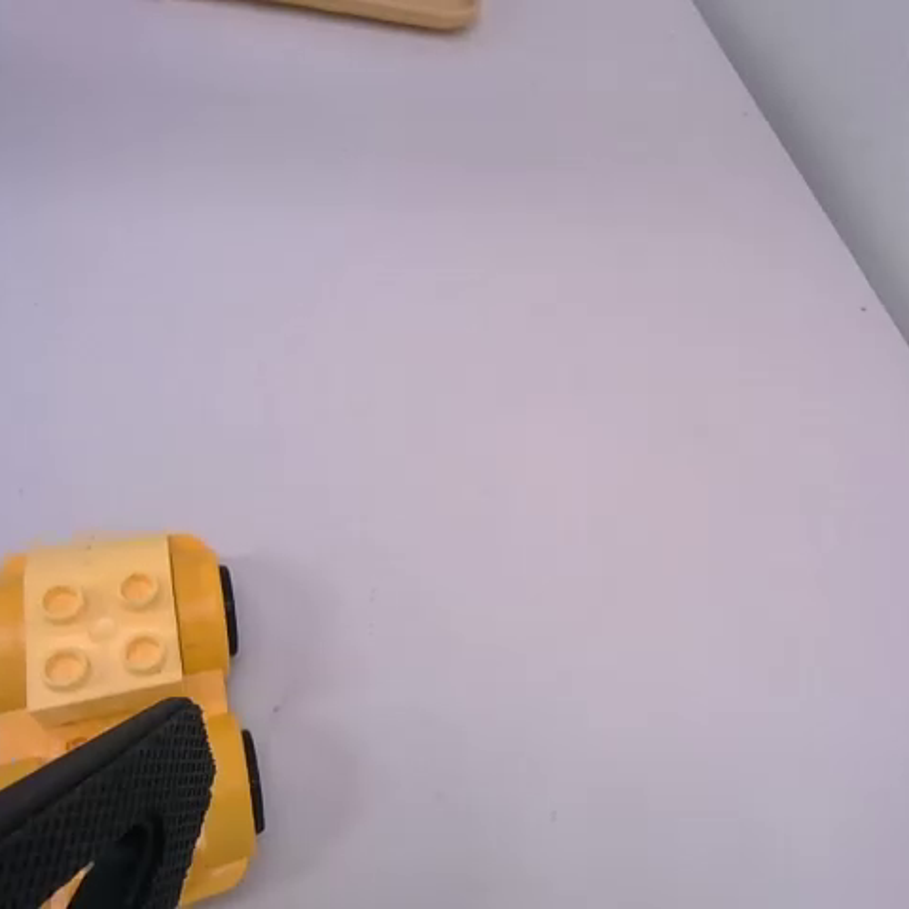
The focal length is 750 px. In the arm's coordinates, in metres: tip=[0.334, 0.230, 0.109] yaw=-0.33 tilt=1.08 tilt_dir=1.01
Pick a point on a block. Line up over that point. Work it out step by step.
Block: pixel (99, 616)
Going straight down, the gripper lands at: (371, 851)
Offset right in the image ≈ -0.078 m
Offset up in the image ≈ 0.044 m
Image right, in the arm's axes = (cos(yaw), sin(yaw)) = (cos(-0.33), sin(-0.33)) = (0.946, -0.324)
Image up, in the arm's axes = (-sin(yaw), cos(yaw)) = (0.324, 0.946)
Move = offset right × image right + offset up × image up = -0.078 × (0.946, -0.324) + 0.044 × (0.324, 0.946) = (-0.060, 0.067) m
Target = tip + move = (0.334, 0.230) + (-0.060, 0.067) = (0.274, 0.297) m
Length of the move = √((-0.060)² + 0.067²) = 0.090 m
Already lined up (within 0.02 m)? 0.090 ≥ 0.02, so no
